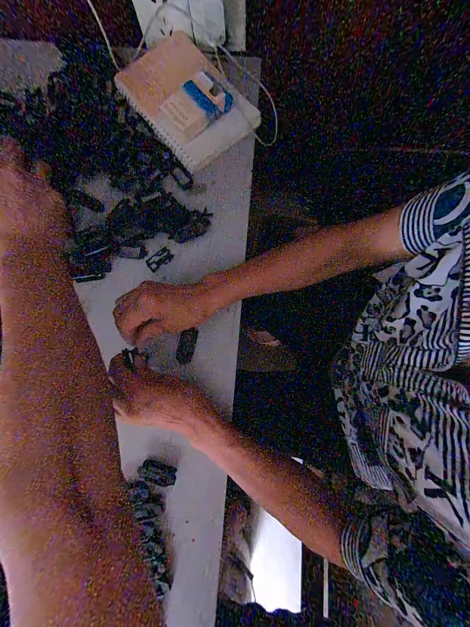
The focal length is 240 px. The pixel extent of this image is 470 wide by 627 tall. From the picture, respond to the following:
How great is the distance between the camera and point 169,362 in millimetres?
323

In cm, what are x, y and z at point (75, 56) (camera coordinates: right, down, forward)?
(-23.7, -38.2, 35.7)

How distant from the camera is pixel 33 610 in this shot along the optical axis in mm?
160

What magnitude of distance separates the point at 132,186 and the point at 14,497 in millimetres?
385

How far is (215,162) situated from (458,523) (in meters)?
0.480

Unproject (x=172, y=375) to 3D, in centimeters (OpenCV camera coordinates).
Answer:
(-8.2, 8.2, 31.6)

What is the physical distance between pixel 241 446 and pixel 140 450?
0.470ft

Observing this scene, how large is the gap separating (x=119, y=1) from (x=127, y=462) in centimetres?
68.3

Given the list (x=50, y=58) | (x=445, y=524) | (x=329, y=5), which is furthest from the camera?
(x=50, y=58)

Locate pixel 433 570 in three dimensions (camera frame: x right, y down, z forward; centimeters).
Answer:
(15.2, 19.7, 18.5)

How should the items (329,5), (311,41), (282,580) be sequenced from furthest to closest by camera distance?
(282,580) > (311,41) > (329,5)

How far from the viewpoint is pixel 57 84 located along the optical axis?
1.196ft

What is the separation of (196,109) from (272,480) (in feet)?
1.686

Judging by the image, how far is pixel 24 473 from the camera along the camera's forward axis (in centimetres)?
18.6

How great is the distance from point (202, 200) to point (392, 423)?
38.1 centimetres

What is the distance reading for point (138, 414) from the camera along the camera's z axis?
0.884 feet

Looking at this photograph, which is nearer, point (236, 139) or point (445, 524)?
point (445, 524)

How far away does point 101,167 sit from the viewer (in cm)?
37.1

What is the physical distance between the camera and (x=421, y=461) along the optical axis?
20.3 centimetres

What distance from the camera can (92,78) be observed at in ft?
1.226

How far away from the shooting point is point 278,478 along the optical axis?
278 millimetres

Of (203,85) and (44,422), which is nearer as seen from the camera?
(44,422)

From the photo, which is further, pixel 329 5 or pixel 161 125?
pixel 161 125
